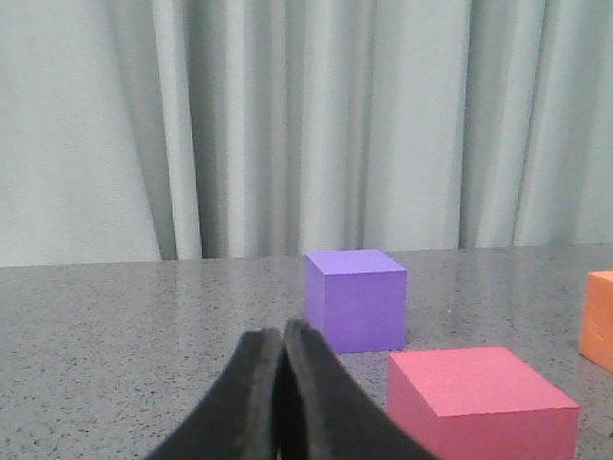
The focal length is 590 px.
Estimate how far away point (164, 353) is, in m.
0.429
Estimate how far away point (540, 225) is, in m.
0.737
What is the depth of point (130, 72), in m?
0.636
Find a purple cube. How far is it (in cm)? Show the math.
Pixel: (355, 287)
Endpoints: (356, 251), (356, 351)
Apparent size = 351 - 251 = 100 px
Actual size ~ 7.7 cm
Distance from the camera = focal length * actual size / apparent size = 590 * 7.7 / 100 = 45.4 cm
